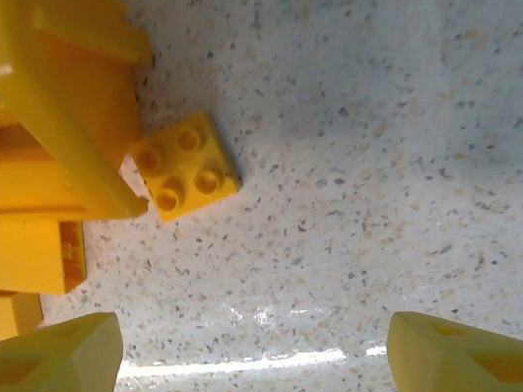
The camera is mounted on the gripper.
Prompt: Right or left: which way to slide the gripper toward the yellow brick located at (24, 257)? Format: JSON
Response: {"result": "left"}

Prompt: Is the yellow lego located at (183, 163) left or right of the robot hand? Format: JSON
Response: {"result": "left"}

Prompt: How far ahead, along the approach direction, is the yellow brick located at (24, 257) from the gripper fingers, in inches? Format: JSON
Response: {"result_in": 2.1}

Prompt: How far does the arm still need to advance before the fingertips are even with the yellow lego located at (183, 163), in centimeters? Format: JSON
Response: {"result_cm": 5.9}

